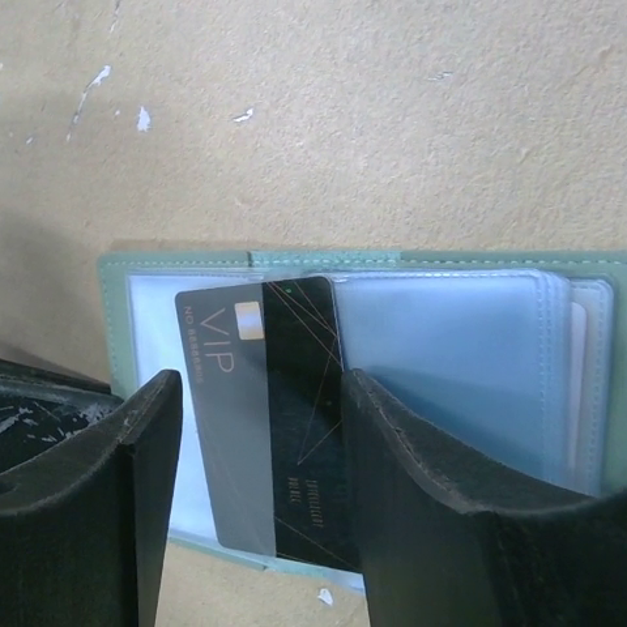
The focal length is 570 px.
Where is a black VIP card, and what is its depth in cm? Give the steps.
Pixel: (261, 342)
Edges: (252, 283), (286, 557)
Span in pixels = sqrt((286 - 252)^2 + (557 - 283)^2) = 276 px
True span: about 8.5 cm
Distance from the camera = focal length * true span / span in pixels = 570 * 8.5 / 276 = 17.6 cm
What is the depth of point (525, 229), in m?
0.13
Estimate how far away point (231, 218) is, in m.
0.17
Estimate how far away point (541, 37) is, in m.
0.12
